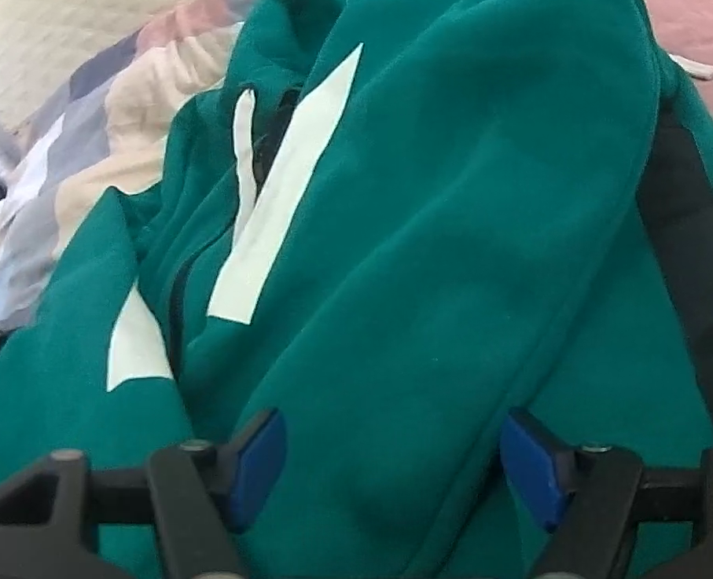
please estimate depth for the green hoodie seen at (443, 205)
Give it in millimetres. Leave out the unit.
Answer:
208
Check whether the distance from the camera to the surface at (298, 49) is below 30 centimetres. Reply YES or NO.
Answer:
NO
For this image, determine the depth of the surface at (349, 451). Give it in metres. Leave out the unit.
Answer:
0.189
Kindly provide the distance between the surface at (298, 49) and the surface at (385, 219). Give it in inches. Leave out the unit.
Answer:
11.1
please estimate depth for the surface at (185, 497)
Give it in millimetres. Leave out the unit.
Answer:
78
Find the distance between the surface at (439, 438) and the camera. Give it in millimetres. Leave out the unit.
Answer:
173
